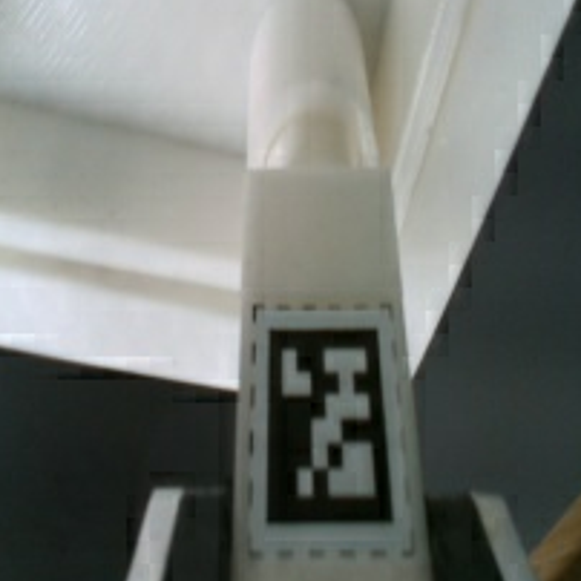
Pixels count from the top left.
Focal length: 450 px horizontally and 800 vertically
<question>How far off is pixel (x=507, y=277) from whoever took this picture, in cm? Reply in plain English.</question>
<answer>Pixel (x=507, y=277) is at a depth of 17.4 centimetres.</answer>
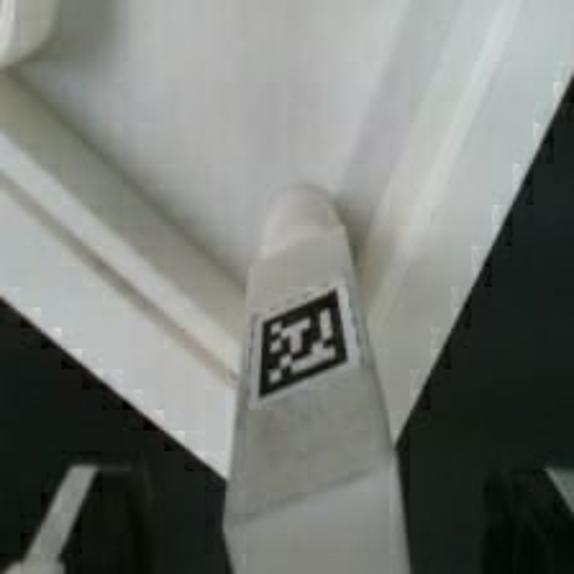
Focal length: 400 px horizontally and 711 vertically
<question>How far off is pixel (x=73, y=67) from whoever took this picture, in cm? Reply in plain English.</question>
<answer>Pixel (x=73, y=67) is at a depth of 14.0 centimetres.</answer>
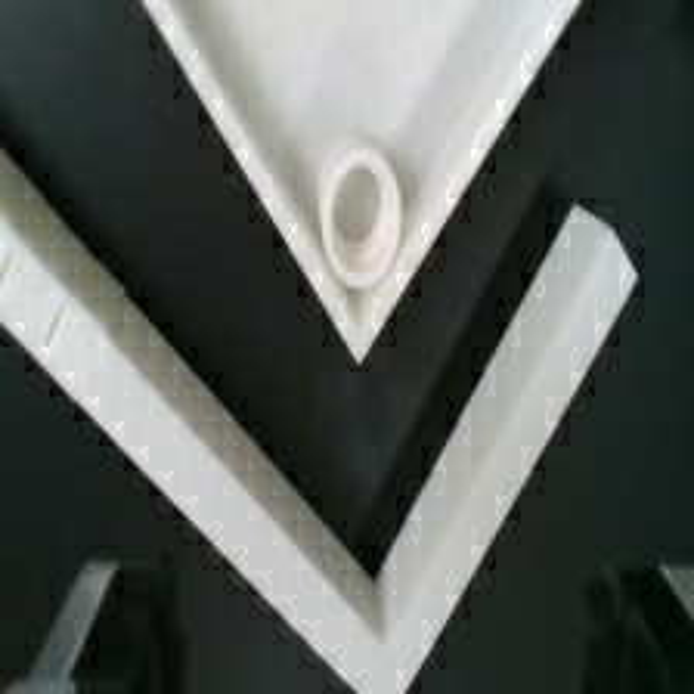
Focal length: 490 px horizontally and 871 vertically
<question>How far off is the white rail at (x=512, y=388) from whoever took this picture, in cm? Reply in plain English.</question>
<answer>The white rail at (x=512, y=388) is at a depth of 23.0 centimetres.</answer>
